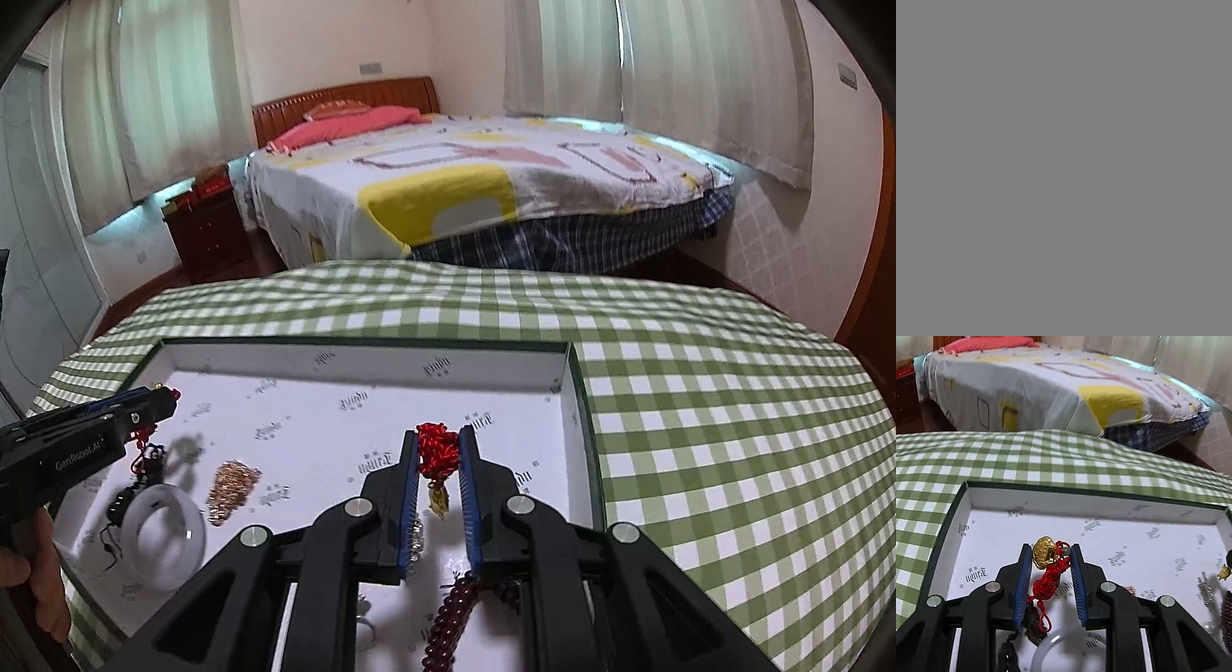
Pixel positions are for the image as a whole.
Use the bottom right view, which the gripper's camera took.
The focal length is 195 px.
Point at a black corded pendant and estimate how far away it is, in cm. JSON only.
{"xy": [1007, 656], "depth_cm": 9.6}
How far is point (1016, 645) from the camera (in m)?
0.11
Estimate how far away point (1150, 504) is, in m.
0.19
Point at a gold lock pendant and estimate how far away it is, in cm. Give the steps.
Pixel: (1044, 556)
Edges: (1037, 539), (1050, 564)
Size in pixels = √((1050 - 1037)² + (564 - 539)²) = 28 px
True size ≈ 1.9 cm
Distance from the camera = focal length × true size / size in pixels = 195 × 1.9 / 28 = 13.2 cm
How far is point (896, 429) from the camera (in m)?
1.30
